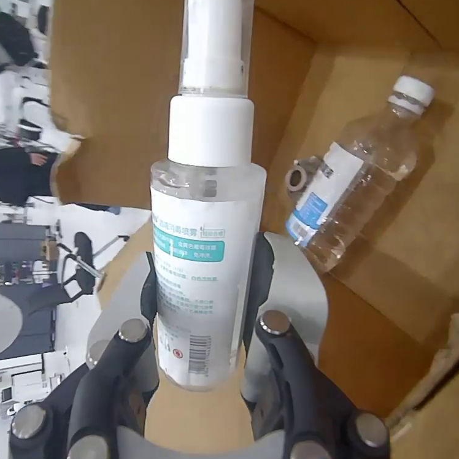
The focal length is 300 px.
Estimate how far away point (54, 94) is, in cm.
25.4
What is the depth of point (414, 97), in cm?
22.3
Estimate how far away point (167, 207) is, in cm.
9.8
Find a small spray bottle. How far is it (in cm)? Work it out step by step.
Position in the image: (206, 190)
Edge pixels: (151, 176), (264, 189)
Size in the image = √((264 − 151)² + (189 − 176)²) = 114 px
Real size ≈ 3.8 cm
Distance = focal length × real size ÷ size in the image = 300 × 3.8 ÷ 114 = 10.0 cm
